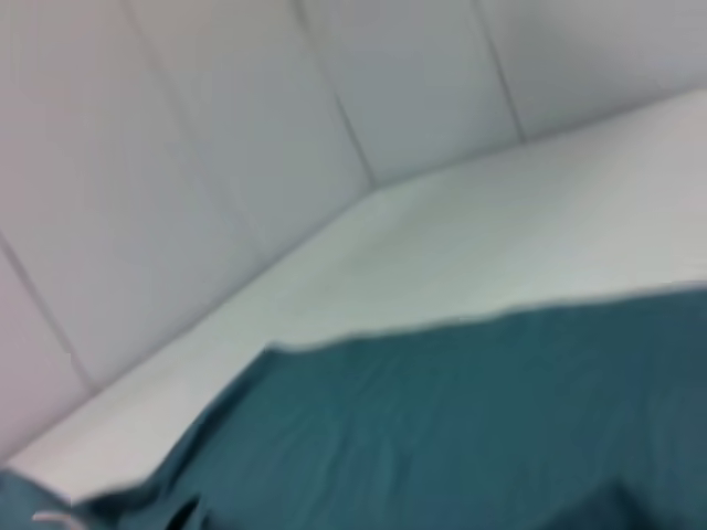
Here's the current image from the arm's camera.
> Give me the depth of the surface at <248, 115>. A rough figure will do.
Approximately 50 inches.
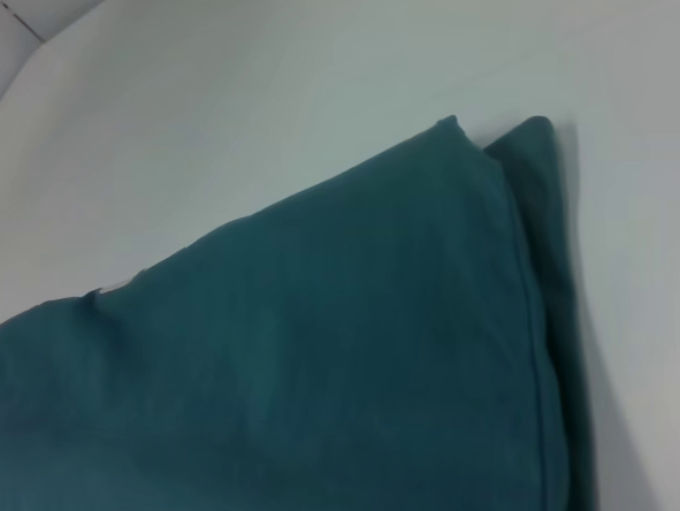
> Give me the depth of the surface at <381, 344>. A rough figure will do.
Approximately 12 inches.
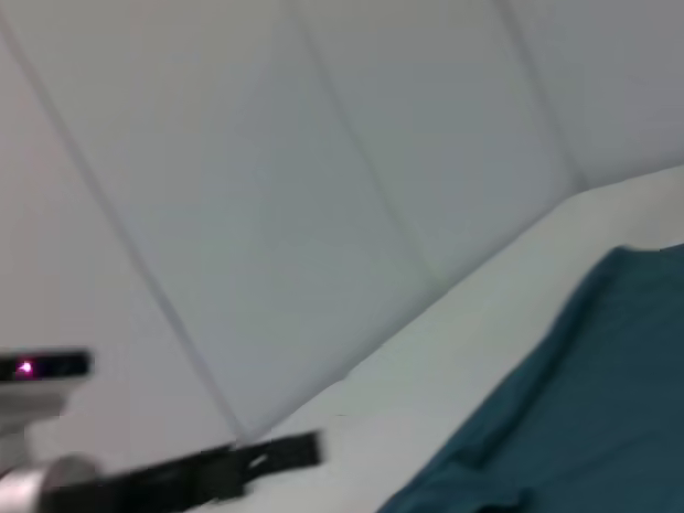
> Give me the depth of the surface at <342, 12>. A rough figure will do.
Approximately 40 inches.
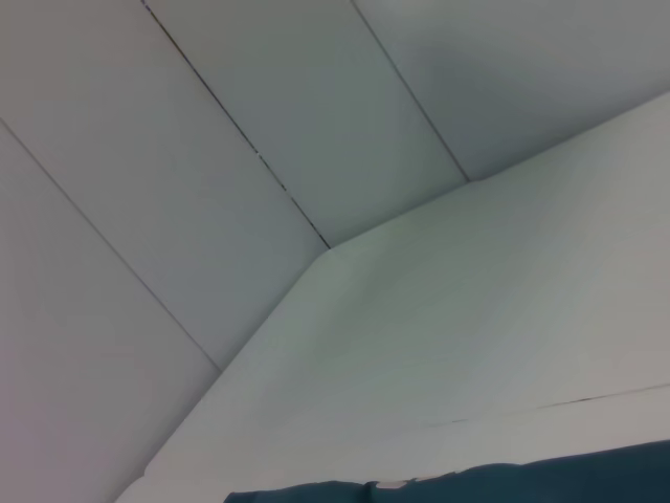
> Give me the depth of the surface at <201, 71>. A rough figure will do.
Approximately 49 inches.
